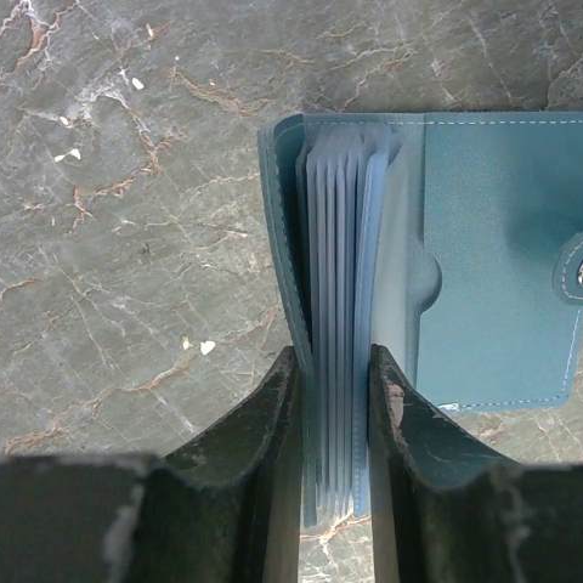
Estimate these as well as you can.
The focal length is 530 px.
Is the wallet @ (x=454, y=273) rightward of where the gripper currently is? -> Yes
how far ahead of the gripper tips is the wallet along its axis -> 36 millimeters
